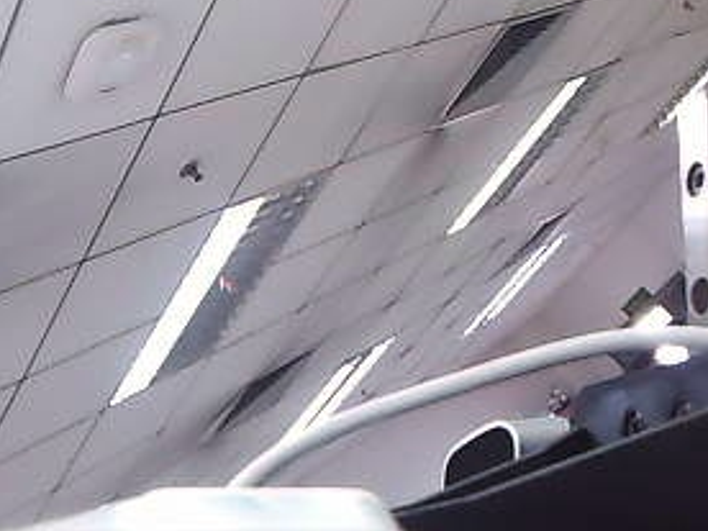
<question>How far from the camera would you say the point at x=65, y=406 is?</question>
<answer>4.077 m</answer>
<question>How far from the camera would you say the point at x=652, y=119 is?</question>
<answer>6.788 m</answer>
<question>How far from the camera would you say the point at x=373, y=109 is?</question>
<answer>3.845 m</answer>
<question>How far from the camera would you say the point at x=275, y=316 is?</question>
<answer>4.891 m</answer>
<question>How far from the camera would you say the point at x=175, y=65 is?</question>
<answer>2.775 m</answer>
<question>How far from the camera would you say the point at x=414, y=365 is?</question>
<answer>7.309 m</answer>
